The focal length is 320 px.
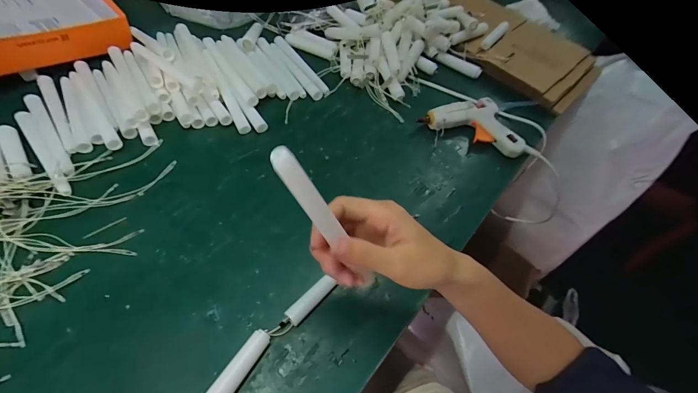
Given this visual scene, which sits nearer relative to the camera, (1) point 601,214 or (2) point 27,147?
(2) point 27,147

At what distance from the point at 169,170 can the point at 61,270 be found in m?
0.149

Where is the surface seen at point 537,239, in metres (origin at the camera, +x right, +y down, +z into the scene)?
(0.563, 0.128, 0.970)

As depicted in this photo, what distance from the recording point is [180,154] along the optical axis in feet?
1.383

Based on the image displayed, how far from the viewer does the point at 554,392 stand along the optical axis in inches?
11.90

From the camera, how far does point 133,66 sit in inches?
18.46

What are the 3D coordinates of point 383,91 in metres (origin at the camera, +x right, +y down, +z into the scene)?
(0.053, -0.162, 0.502)

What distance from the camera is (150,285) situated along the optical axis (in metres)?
0.334

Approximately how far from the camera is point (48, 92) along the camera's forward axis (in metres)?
0.443

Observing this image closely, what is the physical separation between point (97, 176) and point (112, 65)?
18.5cm

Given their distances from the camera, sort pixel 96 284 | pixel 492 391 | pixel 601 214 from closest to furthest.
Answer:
pixel 96 284 → pixel 492 391 → pixel 601 214

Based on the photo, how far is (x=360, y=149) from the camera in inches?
17.72

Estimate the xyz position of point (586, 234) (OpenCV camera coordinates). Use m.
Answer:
(0.576, 0.093, 0.787)

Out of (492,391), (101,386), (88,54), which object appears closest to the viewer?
(101,386)

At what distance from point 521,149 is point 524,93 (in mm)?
133

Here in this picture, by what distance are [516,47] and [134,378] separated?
703 millimetres

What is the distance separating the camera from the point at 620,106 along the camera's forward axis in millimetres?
624

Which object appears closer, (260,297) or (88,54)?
(260,297)

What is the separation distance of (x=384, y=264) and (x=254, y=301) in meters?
0.174

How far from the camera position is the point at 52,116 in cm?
42.0

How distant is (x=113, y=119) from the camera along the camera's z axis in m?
0.420

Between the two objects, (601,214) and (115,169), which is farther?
(601,214)

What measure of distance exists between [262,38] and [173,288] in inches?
16.34
